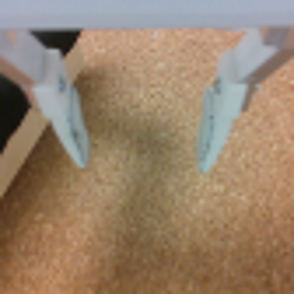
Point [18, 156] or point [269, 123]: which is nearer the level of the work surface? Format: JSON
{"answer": "point [269, 123]"}

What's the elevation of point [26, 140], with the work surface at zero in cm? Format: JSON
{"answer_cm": 2.9}

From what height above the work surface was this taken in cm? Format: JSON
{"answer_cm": 27.4}

